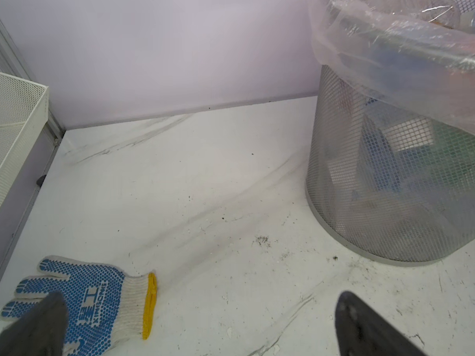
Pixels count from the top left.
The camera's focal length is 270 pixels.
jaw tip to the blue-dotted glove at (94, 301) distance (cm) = 34.1
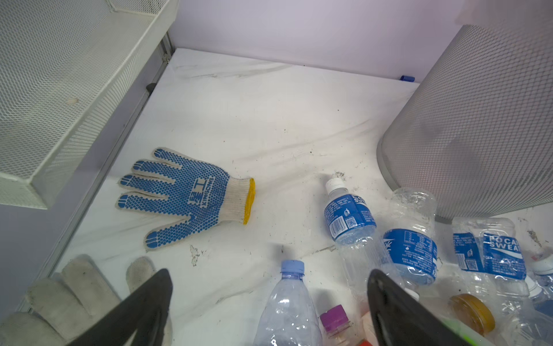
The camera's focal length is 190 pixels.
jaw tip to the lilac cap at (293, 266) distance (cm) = 17.0
